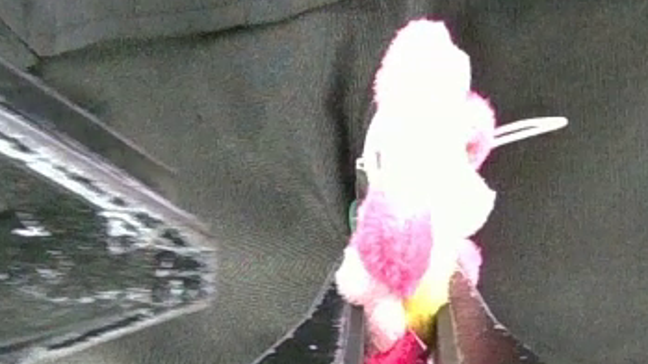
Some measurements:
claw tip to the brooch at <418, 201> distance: 3.9 cm
